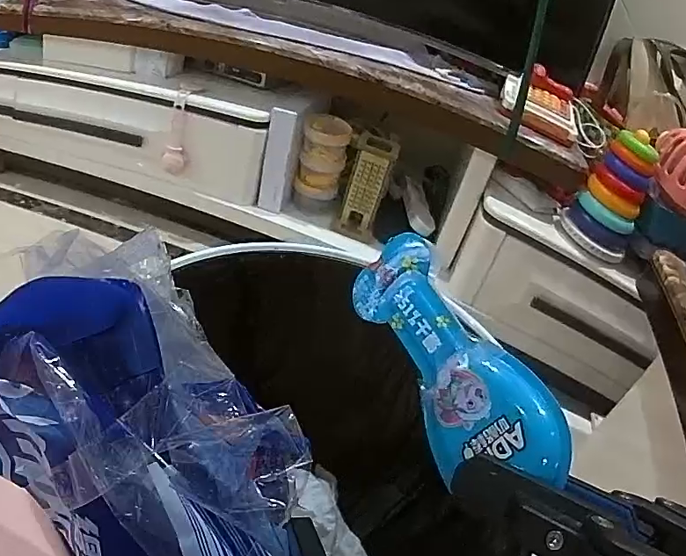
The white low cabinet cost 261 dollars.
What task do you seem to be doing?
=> Putting trash into a bin.
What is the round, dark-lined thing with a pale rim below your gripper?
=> It looks like a trash bin.
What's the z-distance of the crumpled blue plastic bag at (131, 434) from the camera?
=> It's 7.0 centimetres away.
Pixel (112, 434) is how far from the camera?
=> 6.8 centimetres, roughly.
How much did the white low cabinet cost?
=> The white low cabinet cost 261 dollars.
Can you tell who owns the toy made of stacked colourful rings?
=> No, I can't tell that.
